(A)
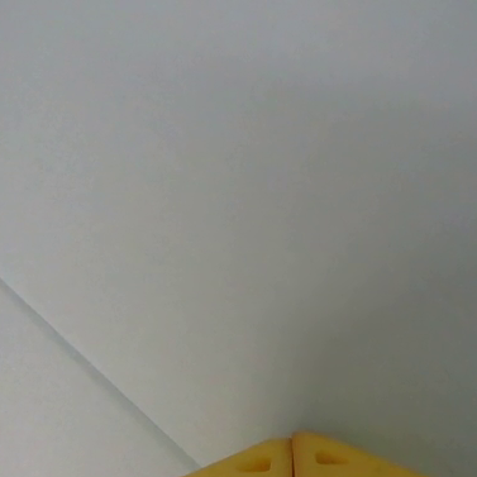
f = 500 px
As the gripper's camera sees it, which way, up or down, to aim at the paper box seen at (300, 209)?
up
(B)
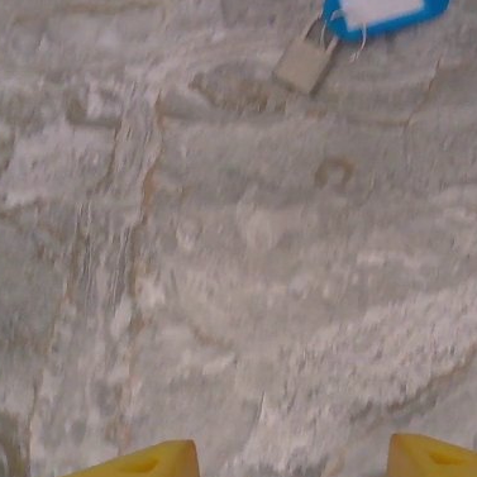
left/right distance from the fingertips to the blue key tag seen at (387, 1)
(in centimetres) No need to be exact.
right 4 cm
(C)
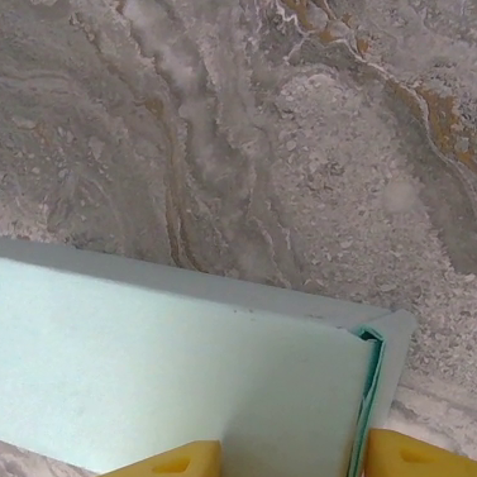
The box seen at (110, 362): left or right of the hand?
left
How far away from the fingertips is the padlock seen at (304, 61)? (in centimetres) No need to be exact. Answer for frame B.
15 cm
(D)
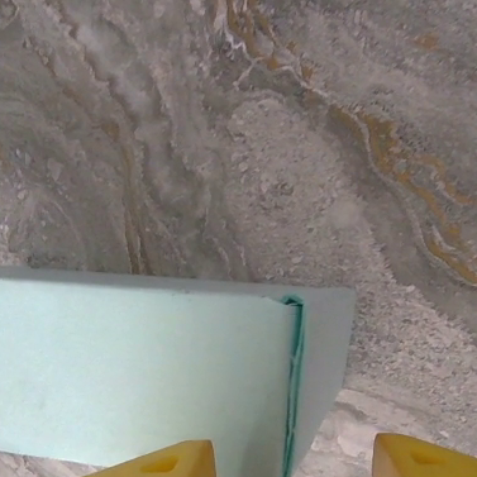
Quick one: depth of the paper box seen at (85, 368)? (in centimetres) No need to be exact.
11 cm
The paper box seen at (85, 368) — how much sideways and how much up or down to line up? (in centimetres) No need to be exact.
left 5 cm, then up 1 cm
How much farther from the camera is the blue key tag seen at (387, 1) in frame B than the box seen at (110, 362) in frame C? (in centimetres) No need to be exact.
8 cm
